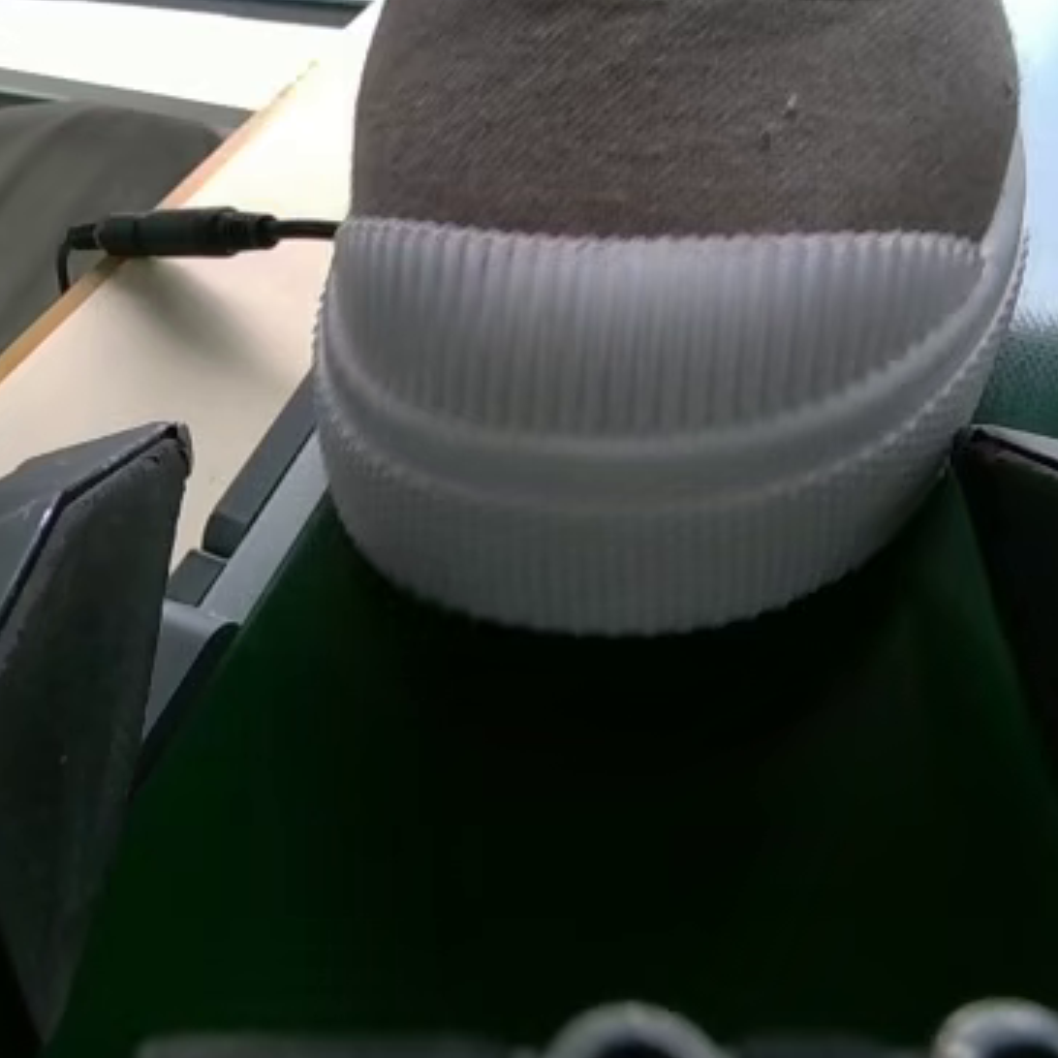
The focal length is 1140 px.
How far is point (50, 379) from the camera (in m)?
0.23
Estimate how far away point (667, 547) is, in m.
0.09
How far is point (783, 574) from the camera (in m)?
0.10
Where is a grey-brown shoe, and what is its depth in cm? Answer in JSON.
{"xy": [678, 254], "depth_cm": 8.4}
